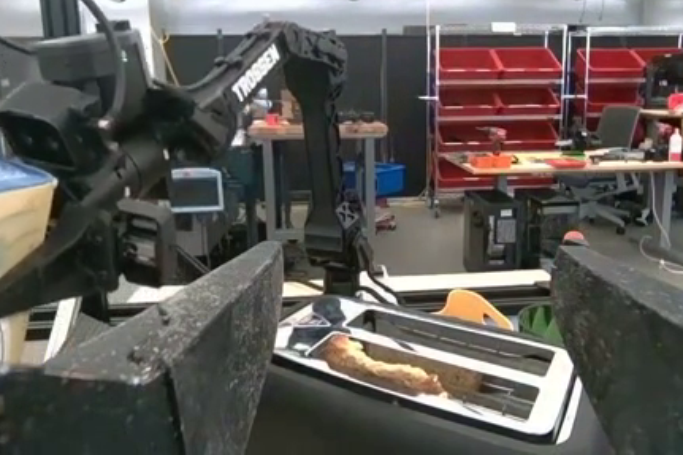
[INFO] wrist image vertical delta from the gripper axis to the brown toast slice at <385, 367>: down: 5.6in
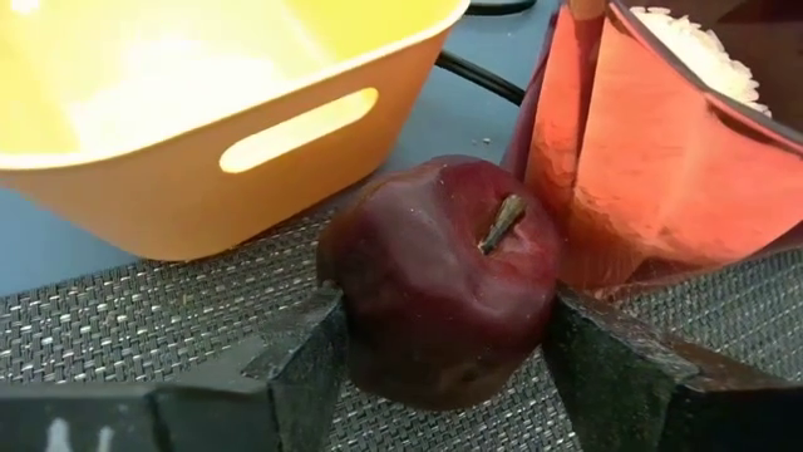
[INFO] wrist image vertical delta from the gripper axis to the dark red apple at <438, 295>: up: 0.5in
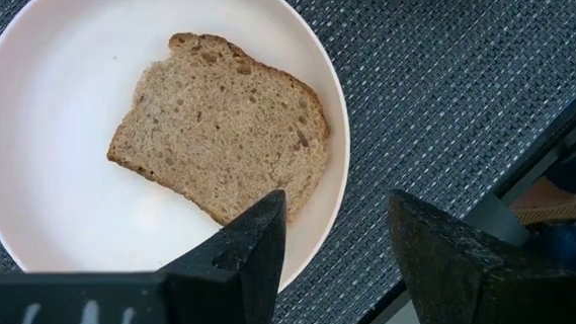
[INFO] wrist image vertical delta from the gripper axis to the plate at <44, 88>: up: 1.1in
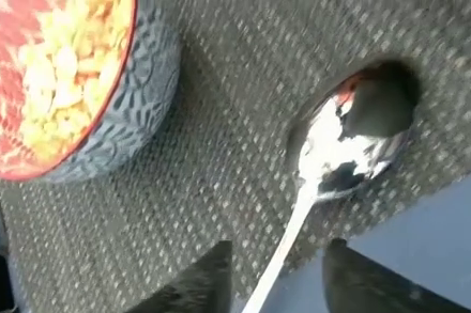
[INFO] wrist image vertical delta from the gripper axis to the spoon at <348, 151>: up: 1.1in
